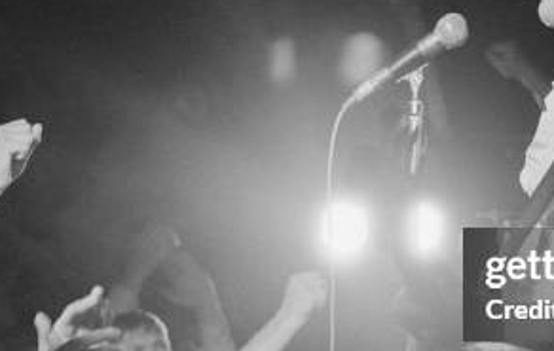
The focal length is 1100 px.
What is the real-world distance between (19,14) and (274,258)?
65.0 inches

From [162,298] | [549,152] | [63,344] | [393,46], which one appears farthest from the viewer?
[393,46]

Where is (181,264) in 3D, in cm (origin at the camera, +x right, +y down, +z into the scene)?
(-35, 33, 413)

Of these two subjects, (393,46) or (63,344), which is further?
(393,46)

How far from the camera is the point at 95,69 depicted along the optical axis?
3.69 m

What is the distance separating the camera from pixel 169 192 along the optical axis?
13.5 feet

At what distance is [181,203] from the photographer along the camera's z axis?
13.7 feet

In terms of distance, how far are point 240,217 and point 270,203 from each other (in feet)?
0.59

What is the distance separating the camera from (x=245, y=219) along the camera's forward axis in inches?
179

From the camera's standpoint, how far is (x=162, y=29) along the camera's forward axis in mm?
4091

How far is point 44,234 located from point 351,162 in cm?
136

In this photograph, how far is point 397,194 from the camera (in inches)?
102

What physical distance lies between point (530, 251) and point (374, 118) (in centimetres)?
236

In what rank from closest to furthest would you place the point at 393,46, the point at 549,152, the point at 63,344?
1. the point at 549,152
2. the point at 63,344
3. the point at 393,46

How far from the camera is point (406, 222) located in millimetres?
2316

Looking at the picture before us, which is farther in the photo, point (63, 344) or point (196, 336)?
point (196, 336)

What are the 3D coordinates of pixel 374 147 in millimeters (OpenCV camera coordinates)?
(351, -102, 3925)

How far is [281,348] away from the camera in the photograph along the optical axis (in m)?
4.45

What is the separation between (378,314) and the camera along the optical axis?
4852mm

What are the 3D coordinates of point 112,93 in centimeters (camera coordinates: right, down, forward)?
(-55, -28, 377)

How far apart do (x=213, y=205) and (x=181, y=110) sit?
0.44m

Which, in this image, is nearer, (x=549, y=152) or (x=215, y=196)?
(x=549, y=152)

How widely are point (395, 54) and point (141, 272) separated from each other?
63.8 inches
